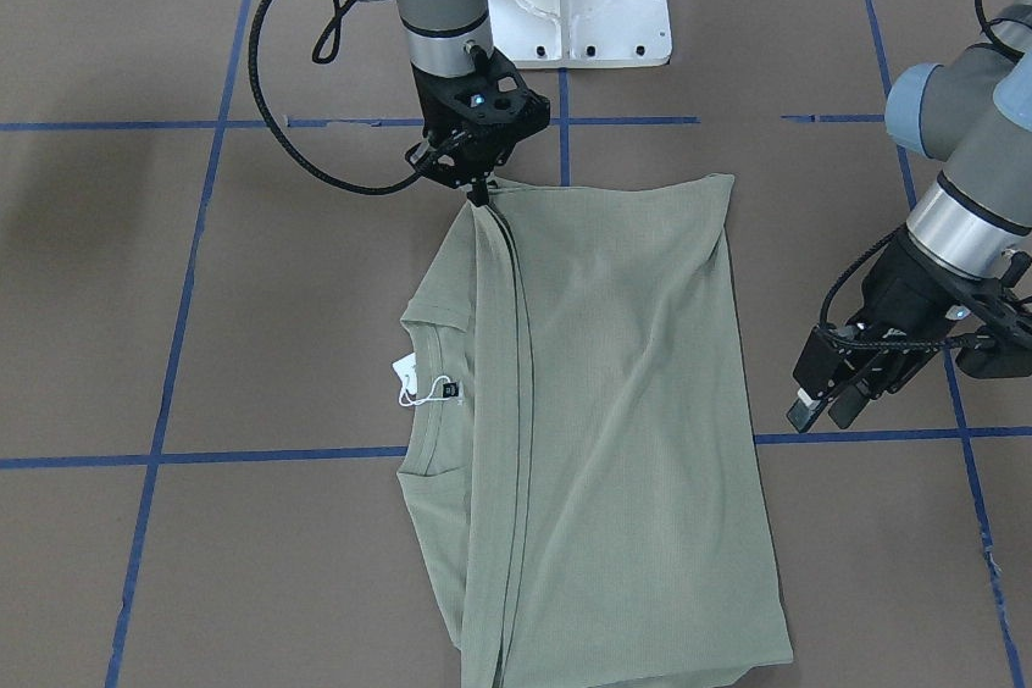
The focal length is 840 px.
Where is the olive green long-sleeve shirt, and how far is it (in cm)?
(582, 473), 80.6 cm
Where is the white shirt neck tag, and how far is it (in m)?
(405, 370), 0.852 m
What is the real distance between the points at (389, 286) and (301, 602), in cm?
32.5
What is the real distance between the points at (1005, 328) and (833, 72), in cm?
59.4
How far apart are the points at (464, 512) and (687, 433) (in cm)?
22.7
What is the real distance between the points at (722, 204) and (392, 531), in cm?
48.5
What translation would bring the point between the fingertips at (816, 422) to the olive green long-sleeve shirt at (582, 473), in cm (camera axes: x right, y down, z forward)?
-20.3, 5.9, 9.3
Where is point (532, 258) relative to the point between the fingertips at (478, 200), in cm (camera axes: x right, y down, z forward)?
5.7, 6.1, 0.3
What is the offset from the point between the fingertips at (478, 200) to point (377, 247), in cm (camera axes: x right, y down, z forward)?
-11.3, 4.8, 1.5
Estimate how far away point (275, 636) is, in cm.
75.1
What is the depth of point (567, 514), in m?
0.787
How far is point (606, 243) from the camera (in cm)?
91.7
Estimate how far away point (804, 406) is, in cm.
67.7
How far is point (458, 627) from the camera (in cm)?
74.8
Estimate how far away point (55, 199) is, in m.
0.919
